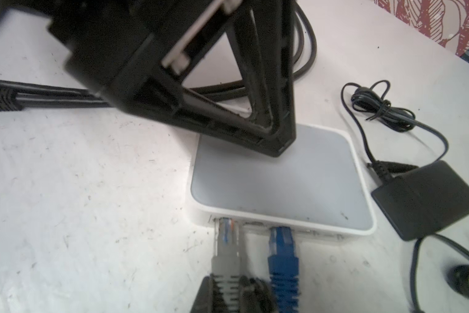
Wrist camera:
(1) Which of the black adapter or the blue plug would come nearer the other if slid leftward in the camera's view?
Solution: The black adapter.
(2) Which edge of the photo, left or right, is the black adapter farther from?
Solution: Left.
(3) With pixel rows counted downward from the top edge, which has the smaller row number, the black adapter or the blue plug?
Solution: The black adapter.
